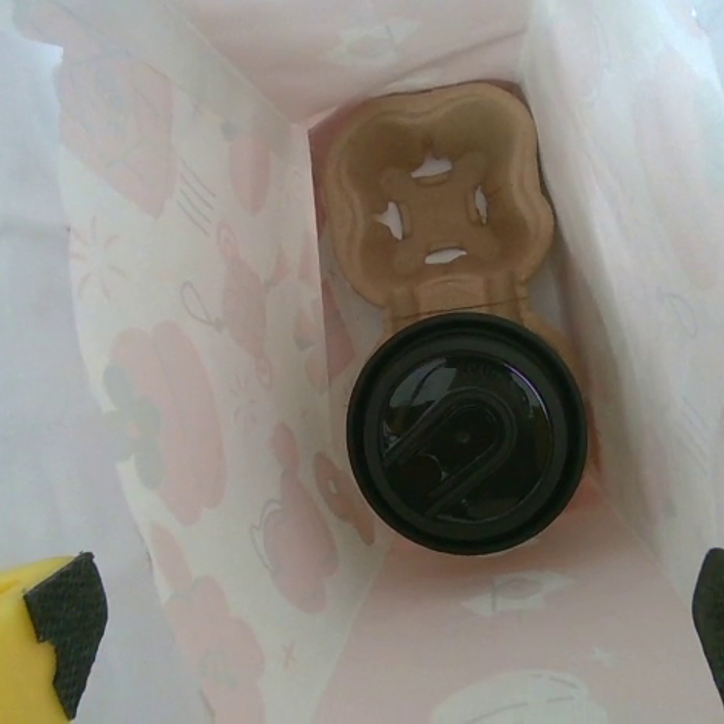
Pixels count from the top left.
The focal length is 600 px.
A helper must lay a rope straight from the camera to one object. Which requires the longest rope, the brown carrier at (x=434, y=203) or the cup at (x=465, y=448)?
The brown carrier
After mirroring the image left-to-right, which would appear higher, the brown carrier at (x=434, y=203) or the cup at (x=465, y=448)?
The brown carrier
